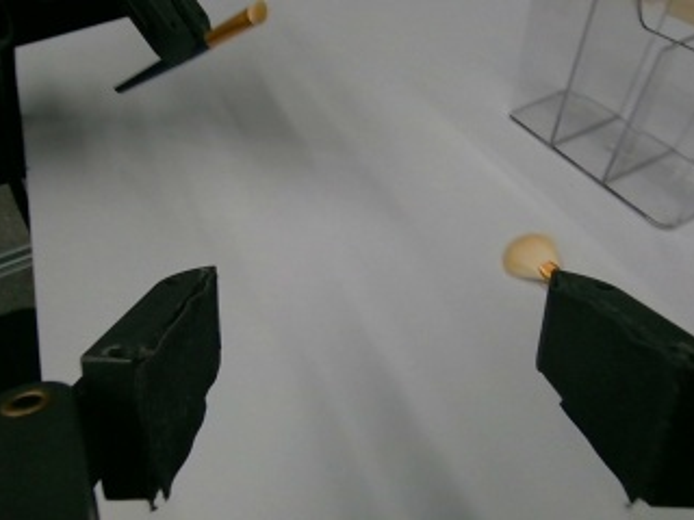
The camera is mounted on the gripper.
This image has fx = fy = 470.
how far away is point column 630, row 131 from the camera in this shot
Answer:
about 24.1 centimeters
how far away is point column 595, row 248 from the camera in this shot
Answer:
about 24.6 centimeters
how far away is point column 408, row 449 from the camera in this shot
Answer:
about 19.0 centimeters
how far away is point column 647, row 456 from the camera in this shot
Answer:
about 7.1 centimeters
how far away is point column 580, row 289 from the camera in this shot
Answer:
about 8.8 centimeters
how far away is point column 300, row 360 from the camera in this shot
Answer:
about 21.9 centimeters
